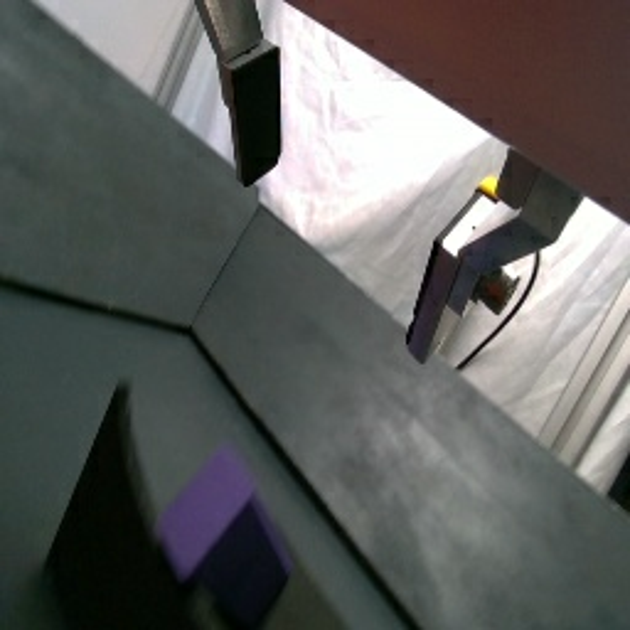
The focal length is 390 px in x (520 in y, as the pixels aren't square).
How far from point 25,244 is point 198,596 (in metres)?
0.302

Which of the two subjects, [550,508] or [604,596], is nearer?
[604,596]

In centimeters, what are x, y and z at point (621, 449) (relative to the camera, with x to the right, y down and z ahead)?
(33.1, 10.4, 40.3)

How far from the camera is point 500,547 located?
0.334 metres

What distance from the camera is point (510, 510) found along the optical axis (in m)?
0.352

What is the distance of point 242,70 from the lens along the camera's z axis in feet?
0.606

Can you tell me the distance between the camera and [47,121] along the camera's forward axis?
1.148ft

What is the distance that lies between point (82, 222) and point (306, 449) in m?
0.272

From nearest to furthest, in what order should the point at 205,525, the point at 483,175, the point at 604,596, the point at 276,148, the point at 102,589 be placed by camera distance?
the point at 205,525, the point at 102,589, the point at 276,148, the point at 604,596, the point at 483,175

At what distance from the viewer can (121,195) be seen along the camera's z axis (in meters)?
0.407

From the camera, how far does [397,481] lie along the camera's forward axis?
0.365 m

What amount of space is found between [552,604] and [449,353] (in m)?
0.277

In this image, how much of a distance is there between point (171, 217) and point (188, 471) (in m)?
0.259

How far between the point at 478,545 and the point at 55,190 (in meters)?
0.448

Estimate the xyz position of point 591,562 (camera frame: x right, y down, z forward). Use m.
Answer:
(0.244, 0.158, 0.328)

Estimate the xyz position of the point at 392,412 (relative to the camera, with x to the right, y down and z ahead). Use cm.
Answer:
(9.0, 7.5, 40.7)

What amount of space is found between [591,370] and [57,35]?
24.19 inches

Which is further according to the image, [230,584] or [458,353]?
[458,353]

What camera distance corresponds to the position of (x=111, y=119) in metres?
0.407

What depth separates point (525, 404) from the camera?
0.490 m

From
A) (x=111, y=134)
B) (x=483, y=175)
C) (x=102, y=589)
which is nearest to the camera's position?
(x=102, y=589)

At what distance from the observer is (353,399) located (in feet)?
1.361

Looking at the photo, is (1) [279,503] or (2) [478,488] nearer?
(1) [279,503]
